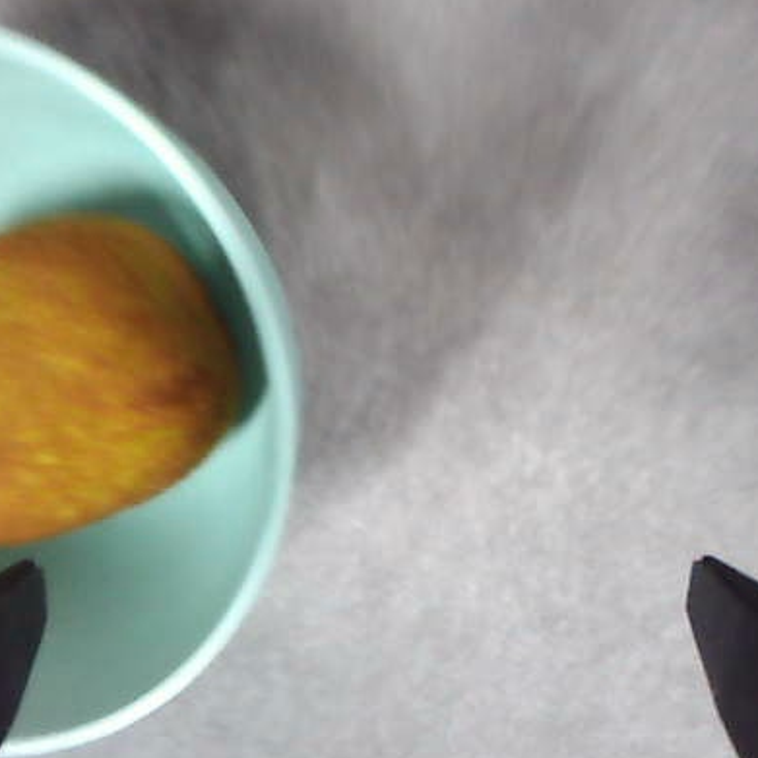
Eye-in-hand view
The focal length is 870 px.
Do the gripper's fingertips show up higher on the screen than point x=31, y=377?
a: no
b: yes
a
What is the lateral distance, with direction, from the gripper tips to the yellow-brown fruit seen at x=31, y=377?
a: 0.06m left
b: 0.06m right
a
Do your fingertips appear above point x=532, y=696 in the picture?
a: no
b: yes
b
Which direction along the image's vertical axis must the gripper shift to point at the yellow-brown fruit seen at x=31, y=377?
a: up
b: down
a
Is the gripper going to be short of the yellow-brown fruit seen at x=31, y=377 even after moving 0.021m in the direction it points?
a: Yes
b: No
a
